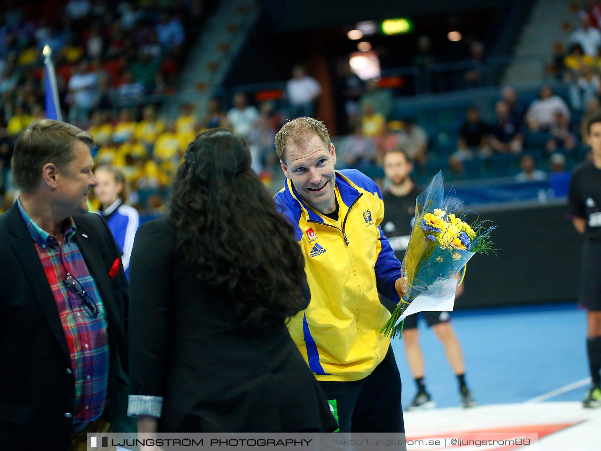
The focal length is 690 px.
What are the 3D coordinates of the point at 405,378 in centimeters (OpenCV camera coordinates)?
(108, 156, 705)

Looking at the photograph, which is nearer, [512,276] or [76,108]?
[512,276]

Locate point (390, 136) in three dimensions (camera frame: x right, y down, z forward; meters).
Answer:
(1.72, -1.69, 13.12)

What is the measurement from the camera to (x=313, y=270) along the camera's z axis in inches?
115

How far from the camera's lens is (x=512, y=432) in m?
4.76

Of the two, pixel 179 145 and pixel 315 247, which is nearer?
pixel 315 247

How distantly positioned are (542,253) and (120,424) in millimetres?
7870

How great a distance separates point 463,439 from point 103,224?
3030mm

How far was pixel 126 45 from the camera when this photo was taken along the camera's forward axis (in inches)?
732

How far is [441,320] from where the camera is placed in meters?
5.93

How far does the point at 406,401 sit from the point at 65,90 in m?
14.5

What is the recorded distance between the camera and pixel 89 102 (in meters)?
17.1

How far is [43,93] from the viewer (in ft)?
58.4

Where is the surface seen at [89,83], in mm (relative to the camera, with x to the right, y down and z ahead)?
(-5231, -3534, 17297)

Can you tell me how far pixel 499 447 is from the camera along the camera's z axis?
4443 mm

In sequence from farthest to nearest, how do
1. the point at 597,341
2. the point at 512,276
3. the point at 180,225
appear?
the point at 512,276, the point at 597,341, the point at 180,225

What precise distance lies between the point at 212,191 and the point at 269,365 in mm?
555

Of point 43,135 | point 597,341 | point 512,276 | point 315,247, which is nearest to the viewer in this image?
point 43,135

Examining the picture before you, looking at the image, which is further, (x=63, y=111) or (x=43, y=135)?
(x=63, y=111)

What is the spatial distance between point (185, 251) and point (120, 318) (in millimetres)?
749

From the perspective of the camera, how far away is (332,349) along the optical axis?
2.90m

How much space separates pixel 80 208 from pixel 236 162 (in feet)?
2.53

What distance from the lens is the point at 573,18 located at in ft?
51.7
